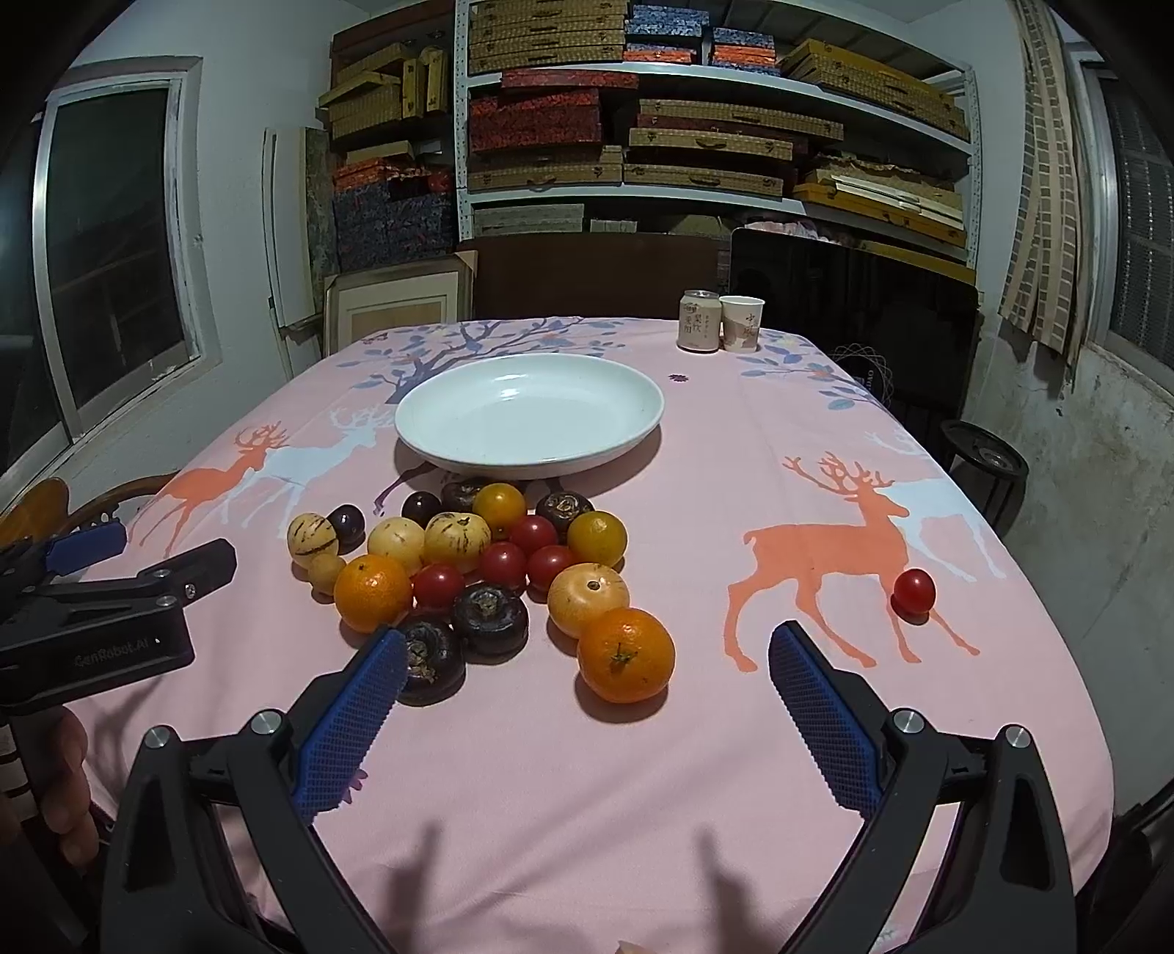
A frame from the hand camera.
If two balls were rolled at equal speed straight from the camera, one to the paper cup and one to the fruit at (625, 647), which object would be hit later, the paper cup or the fruit at (625, 647)?
The paper cup.
From the camera's angle, does the paper cup head right if it's pushed away from the orange at (373, 588)?
Yes.
If columns are counted from the image's right edge, is the orange at (373, 588)'s column number minus the paper cup's positive or negative?
Positive.
